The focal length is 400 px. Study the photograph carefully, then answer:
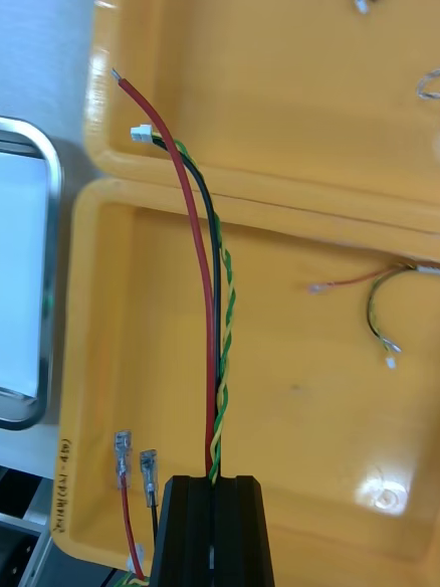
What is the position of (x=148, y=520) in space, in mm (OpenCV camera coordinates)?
(-65, 206, 356)

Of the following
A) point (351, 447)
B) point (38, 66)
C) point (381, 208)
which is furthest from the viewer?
point (351, 447)

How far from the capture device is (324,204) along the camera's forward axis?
0.236 metres

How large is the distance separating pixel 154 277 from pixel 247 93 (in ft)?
0.509

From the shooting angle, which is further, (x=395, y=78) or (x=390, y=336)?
(x=390, y=336)

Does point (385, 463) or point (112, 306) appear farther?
point (385, 463)

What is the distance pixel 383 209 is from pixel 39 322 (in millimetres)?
283

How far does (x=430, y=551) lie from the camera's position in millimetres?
350

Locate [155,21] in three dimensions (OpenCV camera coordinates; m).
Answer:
(-0.046, -0.191, 0.276)

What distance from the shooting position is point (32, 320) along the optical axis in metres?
0.345

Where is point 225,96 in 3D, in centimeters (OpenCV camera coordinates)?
(0.4, -14.2, 28.7)

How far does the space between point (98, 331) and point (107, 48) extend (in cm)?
18.4

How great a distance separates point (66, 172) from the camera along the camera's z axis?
12.34 inches

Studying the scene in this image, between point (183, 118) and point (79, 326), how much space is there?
0.556ft

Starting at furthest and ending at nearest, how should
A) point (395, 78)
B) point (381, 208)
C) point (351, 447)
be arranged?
point (351, 447)
point (395, 78)
point (381, 208)

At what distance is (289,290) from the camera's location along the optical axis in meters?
0.314

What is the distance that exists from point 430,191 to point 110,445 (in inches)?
13.43

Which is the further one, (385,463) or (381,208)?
(385,463)

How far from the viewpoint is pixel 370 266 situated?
0.303 m

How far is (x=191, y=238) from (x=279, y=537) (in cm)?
28.3

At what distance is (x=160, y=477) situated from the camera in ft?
1.210

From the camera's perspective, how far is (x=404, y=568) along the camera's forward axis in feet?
1.164

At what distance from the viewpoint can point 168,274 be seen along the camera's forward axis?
1.057 feet
